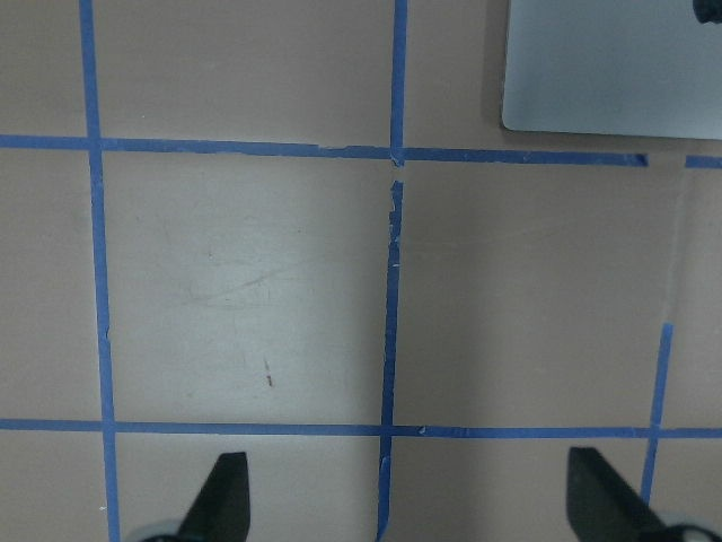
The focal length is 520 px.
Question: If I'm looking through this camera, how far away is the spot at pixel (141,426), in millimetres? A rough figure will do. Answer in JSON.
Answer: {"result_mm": 460}

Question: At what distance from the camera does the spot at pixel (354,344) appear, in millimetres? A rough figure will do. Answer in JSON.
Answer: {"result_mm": 452}

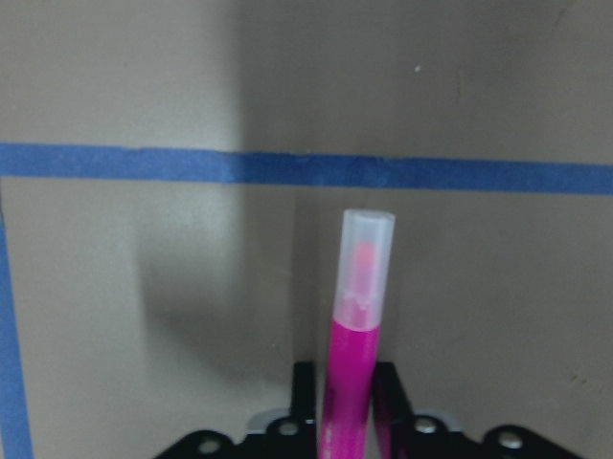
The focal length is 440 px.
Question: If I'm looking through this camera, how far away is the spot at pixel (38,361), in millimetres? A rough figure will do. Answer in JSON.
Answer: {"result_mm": 150}

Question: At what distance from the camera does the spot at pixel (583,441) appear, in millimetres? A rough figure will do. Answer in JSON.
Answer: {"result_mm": 173}

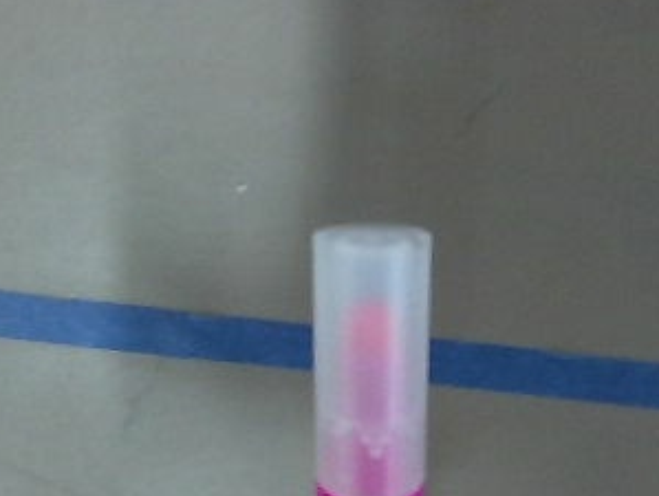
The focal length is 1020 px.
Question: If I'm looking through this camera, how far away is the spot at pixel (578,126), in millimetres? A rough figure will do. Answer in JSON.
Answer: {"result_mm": 205}

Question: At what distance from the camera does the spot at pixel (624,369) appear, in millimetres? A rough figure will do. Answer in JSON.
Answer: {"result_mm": 215}

